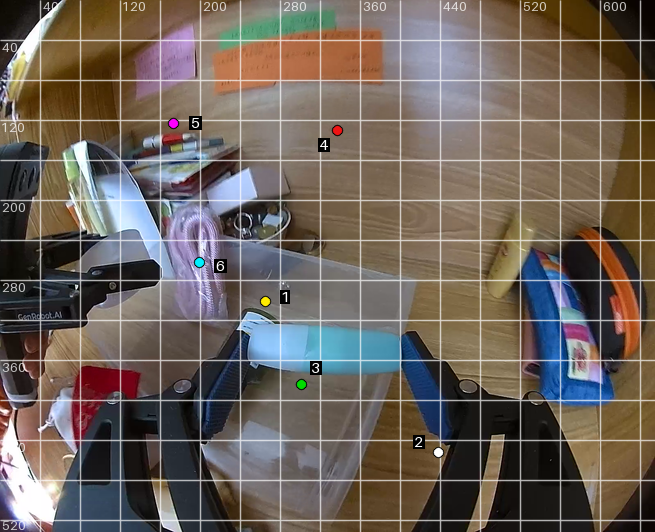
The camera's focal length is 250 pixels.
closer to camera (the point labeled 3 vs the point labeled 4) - the point labeled 3
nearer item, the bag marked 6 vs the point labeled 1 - the bag marked 6
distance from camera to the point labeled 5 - 28.5 cm
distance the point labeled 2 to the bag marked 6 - 26.1 cm
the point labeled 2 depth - 14.2 cm
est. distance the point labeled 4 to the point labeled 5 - 25.5 cm
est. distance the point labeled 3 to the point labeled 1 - 9.7 cm
